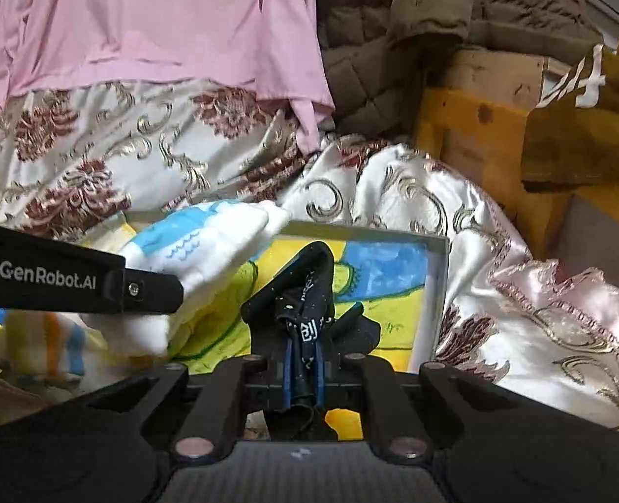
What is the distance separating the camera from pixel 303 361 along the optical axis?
4.99 inches

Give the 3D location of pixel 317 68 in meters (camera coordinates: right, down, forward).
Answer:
(0.014, -0.310, 0.565)

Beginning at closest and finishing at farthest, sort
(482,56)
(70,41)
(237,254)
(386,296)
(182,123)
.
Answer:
1. (237,254)
2. (386,296)
3. (482,56)
4. (182,123)
5. (70,41)

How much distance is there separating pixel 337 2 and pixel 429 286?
1.877 feet

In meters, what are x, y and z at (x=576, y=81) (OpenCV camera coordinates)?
(0.231, -0.146, 0.226)

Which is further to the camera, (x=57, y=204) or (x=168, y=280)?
(x=57, y=204)

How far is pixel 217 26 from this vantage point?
75.4 cm

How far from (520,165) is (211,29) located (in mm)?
783

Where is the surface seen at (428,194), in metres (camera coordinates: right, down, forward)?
(0.114, -0.055, 0.332)

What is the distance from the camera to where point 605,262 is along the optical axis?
222mm

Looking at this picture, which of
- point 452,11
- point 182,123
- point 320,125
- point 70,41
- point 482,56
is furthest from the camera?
point 70,41

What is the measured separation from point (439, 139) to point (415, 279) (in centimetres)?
31.9

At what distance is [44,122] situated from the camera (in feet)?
1.631

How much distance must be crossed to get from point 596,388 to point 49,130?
2.440 feet

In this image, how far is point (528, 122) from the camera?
29.3cm

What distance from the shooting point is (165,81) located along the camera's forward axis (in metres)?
0.582

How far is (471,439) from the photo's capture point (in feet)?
0.178

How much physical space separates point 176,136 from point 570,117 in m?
0.488

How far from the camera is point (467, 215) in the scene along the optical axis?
11.96 inches

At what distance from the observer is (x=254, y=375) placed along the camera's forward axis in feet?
0.314

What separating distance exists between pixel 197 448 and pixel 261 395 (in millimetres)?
36

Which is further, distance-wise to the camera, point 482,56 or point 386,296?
point 482,56
